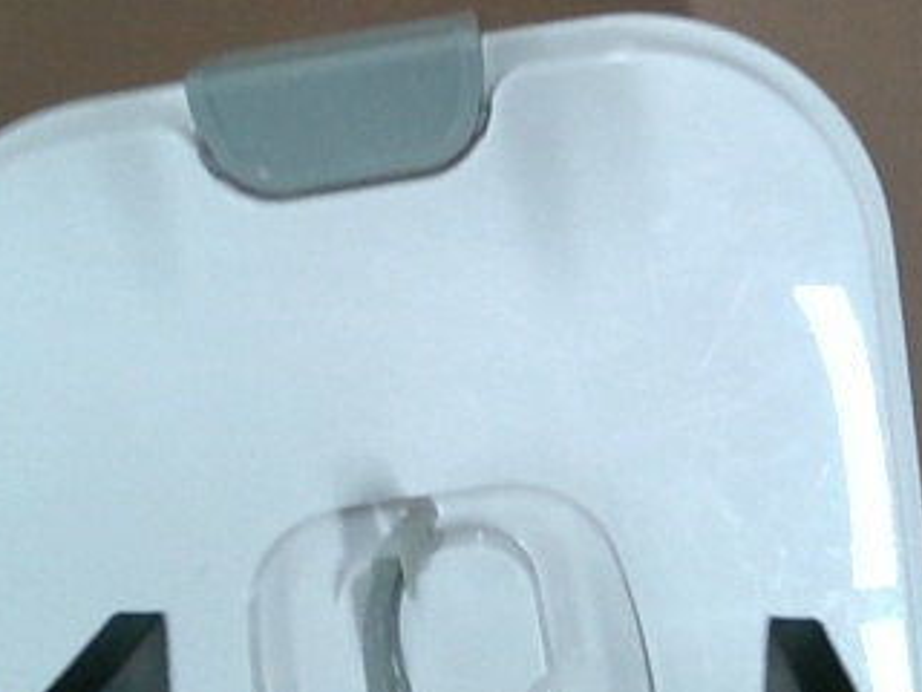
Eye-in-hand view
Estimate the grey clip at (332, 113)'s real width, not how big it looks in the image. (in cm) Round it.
3 cm, roughly.
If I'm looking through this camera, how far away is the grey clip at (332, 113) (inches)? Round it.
Looks like 9 in.
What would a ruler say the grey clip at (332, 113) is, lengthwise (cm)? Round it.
Around 6 cm, longest side.
